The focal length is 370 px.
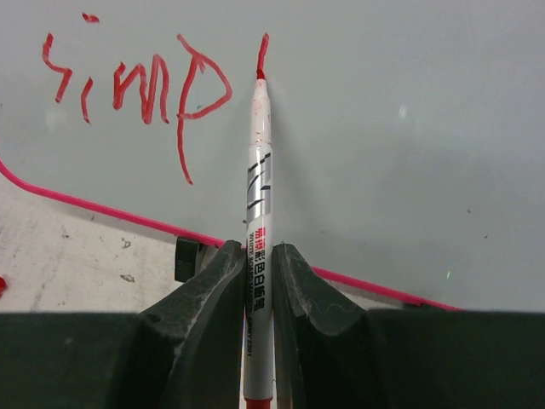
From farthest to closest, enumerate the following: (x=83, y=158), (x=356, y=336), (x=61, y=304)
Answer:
(x=61, y=304)
(x=83, y=158)
(x=356, y=336)

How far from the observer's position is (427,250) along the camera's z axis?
7.40 inches

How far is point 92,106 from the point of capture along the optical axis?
178 mm

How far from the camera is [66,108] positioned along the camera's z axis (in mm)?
182

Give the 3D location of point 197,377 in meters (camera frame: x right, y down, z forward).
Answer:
(-0.010, 0.024, 0.052)

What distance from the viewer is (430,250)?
0.187 metres

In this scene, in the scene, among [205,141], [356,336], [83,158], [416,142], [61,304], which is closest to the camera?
[356,336]

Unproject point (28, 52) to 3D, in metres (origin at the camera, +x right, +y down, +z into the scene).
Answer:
(-0.113, -0.071, 0.168)

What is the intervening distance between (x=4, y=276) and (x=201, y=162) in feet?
0.588

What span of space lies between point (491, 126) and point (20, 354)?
0.163 metres

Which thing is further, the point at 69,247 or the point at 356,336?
the point at 69,247

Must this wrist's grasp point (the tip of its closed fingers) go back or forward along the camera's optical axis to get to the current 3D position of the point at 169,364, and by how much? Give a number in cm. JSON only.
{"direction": "back", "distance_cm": 10.5}

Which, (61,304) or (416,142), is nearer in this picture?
(416,142)

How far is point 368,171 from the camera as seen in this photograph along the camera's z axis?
0.553 ft

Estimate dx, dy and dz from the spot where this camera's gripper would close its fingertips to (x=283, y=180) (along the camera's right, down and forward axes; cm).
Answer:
(1.1, -3.0, 3.2)

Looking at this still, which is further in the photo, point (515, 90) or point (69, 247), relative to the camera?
point (69, 247)

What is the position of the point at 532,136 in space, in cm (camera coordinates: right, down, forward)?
(10.1, -2.6, 14.4)

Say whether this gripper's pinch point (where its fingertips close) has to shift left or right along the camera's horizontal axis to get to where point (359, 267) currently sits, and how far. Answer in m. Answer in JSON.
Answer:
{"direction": "right", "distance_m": 0.054}

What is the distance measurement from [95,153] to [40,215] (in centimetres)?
10.4

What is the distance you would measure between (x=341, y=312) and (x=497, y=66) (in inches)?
4.42

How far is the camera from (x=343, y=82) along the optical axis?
5.79 inches

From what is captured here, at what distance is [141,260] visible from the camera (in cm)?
24.9

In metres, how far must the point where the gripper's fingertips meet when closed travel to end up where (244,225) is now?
0.056

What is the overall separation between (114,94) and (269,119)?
0.258 feet

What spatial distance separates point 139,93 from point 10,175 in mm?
113

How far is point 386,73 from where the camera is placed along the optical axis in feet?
0.465

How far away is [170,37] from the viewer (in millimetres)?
151
